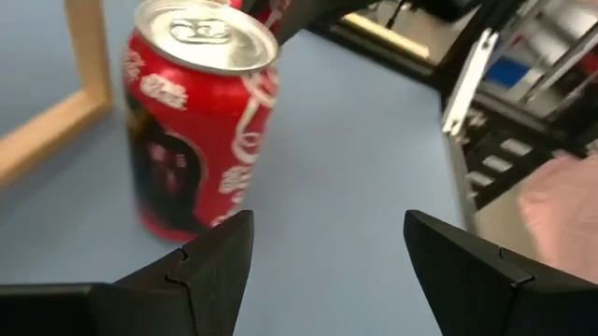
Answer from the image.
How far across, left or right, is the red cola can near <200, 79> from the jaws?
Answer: Estimate: 50 millimetres to the left.
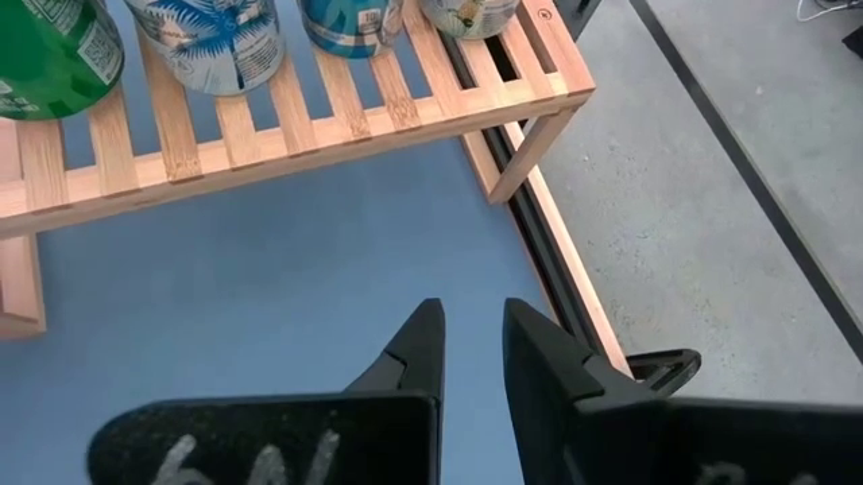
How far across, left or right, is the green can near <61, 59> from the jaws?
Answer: Estimate: 157 millimetres to the left.
